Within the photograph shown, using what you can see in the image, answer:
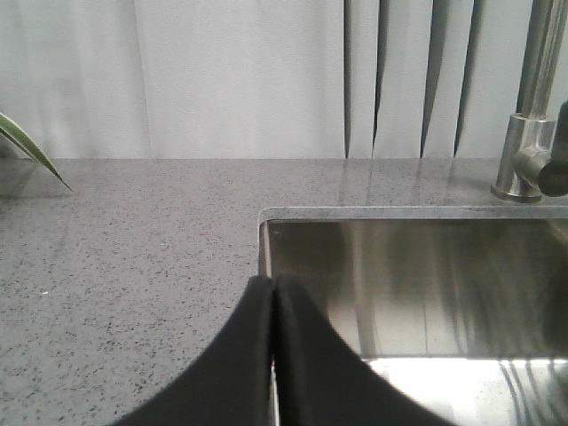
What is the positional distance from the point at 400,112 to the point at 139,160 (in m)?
0.369

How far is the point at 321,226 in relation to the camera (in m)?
0.474

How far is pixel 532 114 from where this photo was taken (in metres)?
0.461

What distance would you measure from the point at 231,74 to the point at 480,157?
1.226 feet

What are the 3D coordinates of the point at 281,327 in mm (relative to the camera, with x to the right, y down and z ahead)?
(2, 28, 91)

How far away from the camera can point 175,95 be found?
59.4cm

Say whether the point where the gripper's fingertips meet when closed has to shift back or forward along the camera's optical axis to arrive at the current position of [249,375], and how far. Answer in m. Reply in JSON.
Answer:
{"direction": "back", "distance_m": 0.050}

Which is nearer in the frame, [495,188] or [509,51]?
[495,188]

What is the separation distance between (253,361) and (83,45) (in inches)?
23.30

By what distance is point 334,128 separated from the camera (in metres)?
0.617

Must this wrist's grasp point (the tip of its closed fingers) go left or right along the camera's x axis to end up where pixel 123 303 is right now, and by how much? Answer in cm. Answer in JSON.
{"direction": "left", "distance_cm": 10.7}

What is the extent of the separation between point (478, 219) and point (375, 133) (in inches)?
7.73

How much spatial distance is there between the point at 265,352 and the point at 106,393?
205 millimetres

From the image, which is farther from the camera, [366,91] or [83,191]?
[366,91]

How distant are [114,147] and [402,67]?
16.18 inches

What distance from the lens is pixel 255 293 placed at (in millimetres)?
103

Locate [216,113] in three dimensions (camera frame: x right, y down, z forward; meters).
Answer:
(-0.074, -0.114, 0.606)

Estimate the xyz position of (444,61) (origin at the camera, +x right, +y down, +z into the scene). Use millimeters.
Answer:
(227, -176, 577)

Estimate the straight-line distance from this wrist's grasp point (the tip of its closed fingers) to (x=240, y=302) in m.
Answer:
0.023

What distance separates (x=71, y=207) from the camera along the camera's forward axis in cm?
47.5

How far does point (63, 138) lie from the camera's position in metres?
0.626

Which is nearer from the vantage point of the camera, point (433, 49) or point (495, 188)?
point (495, 188)

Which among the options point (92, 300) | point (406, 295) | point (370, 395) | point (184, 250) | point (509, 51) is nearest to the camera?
point (370, 395)

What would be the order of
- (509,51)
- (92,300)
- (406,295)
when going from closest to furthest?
(92,300), (406,295), (509,51)

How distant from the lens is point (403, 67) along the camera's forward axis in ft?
1.909

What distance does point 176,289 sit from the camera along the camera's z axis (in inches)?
13.16

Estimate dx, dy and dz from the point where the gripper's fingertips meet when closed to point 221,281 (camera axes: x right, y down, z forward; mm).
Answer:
(-39, 38, 224)
